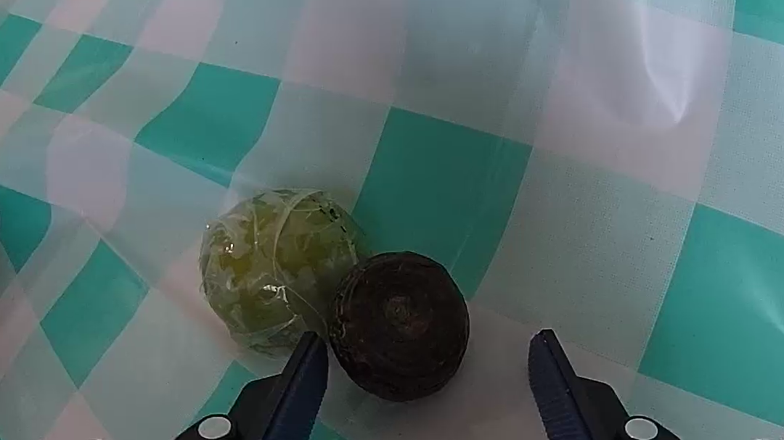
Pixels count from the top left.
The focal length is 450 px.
5.8 centimetres of clearance, enough for the dark round fruit at pixel <398, 319>?

Yes

What's the camera depth reading for the dark round fruit at pixel <398, 319>? Give it in cm. Tell me briefly.

Roughly 11.2 centimetres.

How far does the slippery plastic-wrapped green fruit at pixel <274, 259> lie from the point of view of this shot? Give it in cm. Tell me briefly.

12.3 centimetres or so.

